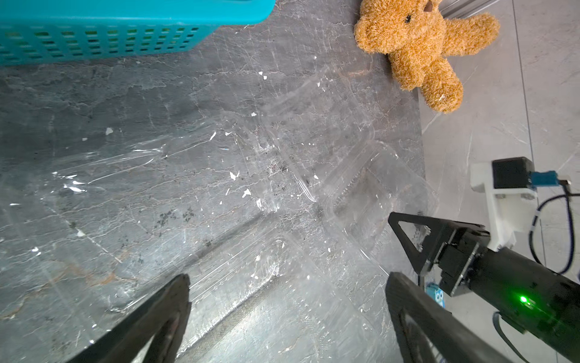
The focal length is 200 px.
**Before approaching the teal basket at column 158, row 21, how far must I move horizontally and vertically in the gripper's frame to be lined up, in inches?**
Move 2.8 in left and 4.2 in up.

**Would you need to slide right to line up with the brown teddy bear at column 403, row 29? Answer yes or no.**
yes

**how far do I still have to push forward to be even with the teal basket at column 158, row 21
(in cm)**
Looks like 6.8 cm.

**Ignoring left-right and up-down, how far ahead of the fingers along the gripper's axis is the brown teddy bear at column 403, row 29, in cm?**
Roughly 35.9 cm.

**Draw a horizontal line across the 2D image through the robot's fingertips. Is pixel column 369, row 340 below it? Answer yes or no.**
Yes.

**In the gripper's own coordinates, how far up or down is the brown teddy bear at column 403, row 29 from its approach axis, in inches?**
It's 5.5 in up.

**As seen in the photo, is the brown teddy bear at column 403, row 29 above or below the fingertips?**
In the photo, the brown teddy bear at column 403, row 29 is above the fingertips.

